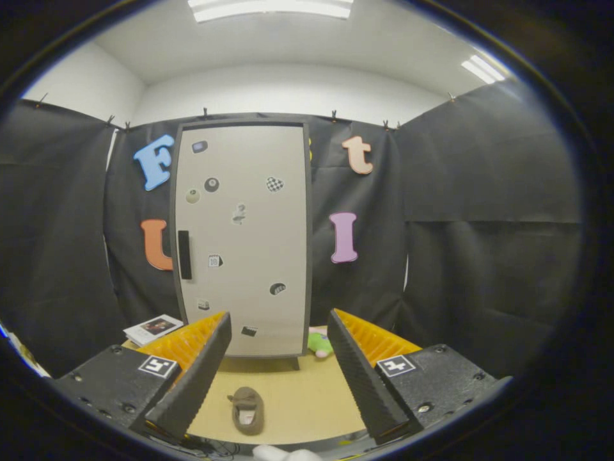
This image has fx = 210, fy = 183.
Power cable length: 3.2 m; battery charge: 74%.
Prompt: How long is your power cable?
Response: 3.2 m

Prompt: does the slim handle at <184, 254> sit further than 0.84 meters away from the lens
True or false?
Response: False.

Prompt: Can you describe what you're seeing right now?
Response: My two gripper fingers reach towards a pale door with stickers on it, with black sheeting and colourful letters behind it and a brown shoe on the light surface below.

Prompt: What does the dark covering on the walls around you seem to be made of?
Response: It seems to be made of black fabric or a similar sheet material.

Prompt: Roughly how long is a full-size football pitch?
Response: About 105 metres

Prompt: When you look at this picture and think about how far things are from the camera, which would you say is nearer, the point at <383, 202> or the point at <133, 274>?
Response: Looks like the point at <133, 274>.

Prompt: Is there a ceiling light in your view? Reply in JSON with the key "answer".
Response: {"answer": "yes"}

